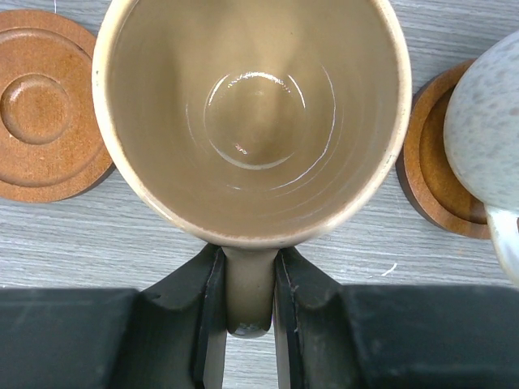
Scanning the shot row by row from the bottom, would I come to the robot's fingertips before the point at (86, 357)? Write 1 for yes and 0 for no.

0

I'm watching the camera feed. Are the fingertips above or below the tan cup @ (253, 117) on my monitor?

below

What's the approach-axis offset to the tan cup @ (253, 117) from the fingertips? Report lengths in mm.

~44 mm

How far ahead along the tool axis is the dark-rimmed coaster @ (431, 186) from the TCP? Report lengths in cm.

~4.6 cm

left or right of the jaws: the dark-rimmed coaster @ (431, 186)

right

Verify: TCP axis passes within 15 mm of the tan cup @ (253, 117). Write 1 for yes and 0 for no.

0

